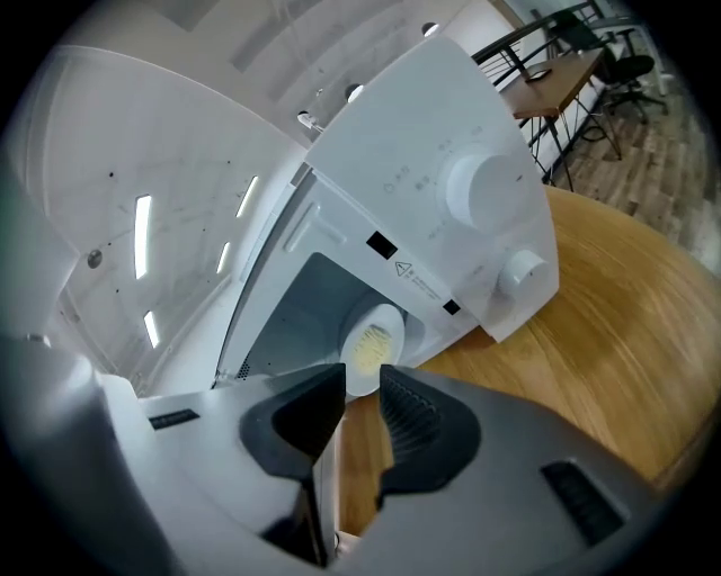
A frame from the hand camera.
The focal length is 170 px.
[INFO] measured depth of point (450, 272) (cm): 9.7
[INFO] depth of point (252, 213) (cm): 383.9
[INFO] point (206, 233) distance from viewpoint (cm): 309.3
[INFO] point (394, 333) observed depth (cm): 25.5
